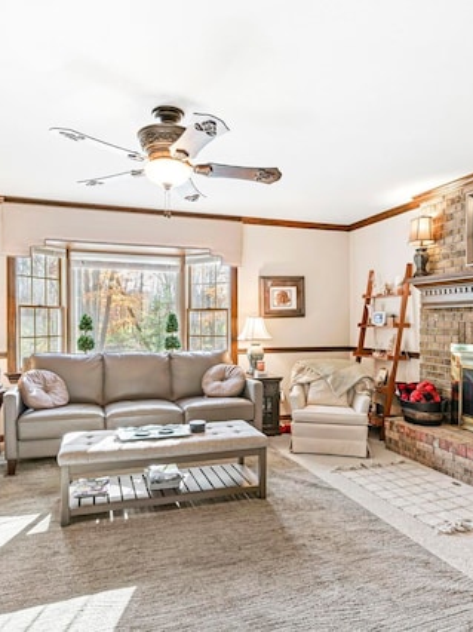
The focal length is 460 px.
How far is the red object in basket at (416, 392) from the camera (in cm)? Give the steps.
Opposite edges: (396, 393), (440, 392)
Real size ≈ 41.1 cm
Size in the image = √((440 − 396)² + (393 − 392)²) = 44 px
Depth = focal length × real size / size in the image = 460 × 41.1 / 44 = 429.7 cm
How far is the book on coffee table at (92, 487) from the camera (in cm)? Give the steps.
Opposite edges: (71, 489), (108, 486)
Real size ≈ 25.9 cm
Size in the image = √((108 − 71)² + (489 − 486)²) = 37 px
Depth = focal length × real size / size in the image = 460 × 25.9 / 37 = 322.0 cm
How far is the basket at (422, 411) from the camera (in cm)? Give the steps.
Opposite edges: (402, 413), (444, 414)
Real size ≈ 37.5 cm
Size in the image = √((444 − 402)² + (414 − 413)²) = 42 px
Depth = focal length × real size / size in the image = 460 × 37.5 / 42 = 410.7 cm
